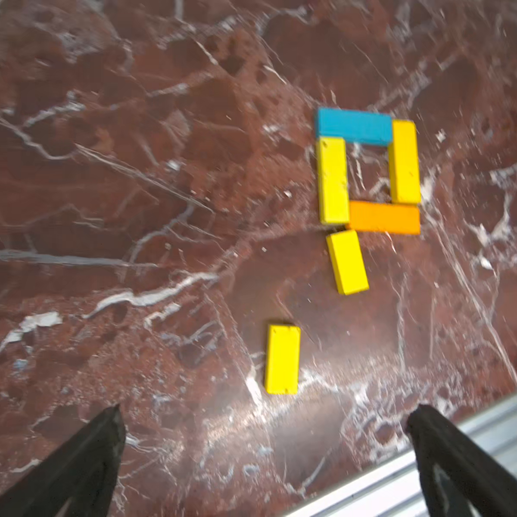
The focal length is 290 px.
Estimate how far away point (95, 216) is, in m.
0.279
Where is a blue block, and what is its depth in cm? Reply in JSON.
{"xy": [356, 126], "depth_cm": 33.1}
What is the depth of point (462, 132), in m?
0.378
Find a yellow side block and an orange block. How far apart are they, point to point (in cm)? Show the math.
Yellow side block: at (405, 187), depth ≈ 33.5 cm
Orange block: at (371, 216), depth ≈ 32.3 cm
Difference across the image ≈ 5.5 cm
Depth difference = 33.5 − 32.3 = 1.2 cm
Distance = √(difference across the image² + depth difference²) = √(5.5² + 1.2²) = 5.6 cm
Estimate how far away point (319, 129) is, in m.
0.321
